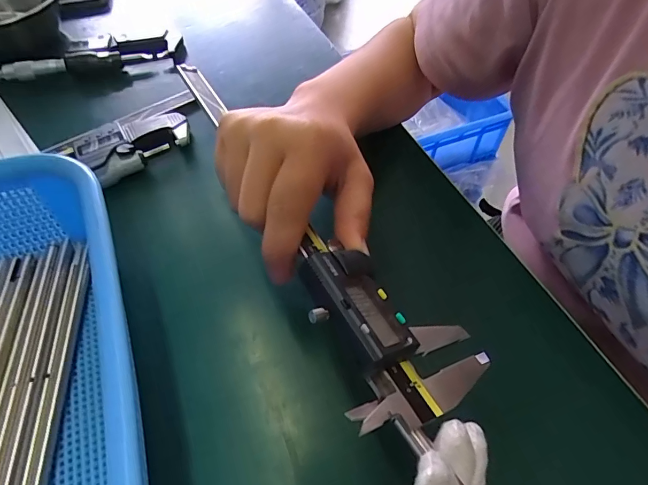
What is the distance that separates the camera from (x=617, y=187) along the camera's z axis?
212mm

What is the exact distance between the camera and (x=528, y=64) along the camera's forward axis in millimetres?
245

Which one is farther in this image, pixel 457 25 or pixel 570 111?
pixel 457 25

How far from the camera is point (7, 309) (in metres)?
0.26

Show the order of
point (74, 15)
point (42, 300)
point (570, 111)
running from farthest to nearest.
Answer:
point (74, 15), point (42, 300), point (570, 111)

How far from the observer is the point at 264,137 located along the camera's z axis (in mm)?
205

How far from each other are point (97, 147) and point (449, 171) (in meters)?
0.59

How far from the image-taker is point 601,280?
0.767 ft

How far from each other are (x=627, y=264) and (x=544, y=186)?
0.06 meters

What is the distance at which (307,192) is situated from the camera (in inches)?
7.84

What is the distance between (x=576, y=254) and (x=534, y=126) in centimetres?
8.0

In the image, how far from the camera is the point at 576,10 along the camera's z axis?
210 mm

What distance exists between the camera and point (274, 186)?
0.660 feet

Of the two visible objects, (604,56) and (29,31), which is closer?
(604,56)

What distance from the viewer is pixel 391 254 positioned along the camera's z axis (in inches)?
13.22

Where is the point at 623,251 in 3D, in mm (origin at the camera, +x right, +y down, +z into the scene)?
(154, 5, 215)

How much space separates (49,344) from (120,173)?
0.14m

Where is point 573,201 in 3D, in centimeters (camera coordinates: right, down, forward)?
(13.7, -2.3, 23.1)

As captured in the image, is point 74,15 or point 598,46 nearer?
point 598,46

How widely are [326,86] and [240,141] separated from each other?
0.10 m

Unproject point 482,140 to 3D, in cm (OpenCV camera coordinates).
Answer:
(28.2, -18.1, 74.5)

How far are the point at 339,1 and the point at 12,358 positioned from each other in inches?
84.03

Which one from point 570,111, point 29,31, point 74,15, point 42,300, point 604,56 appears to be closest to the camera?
point 604,56
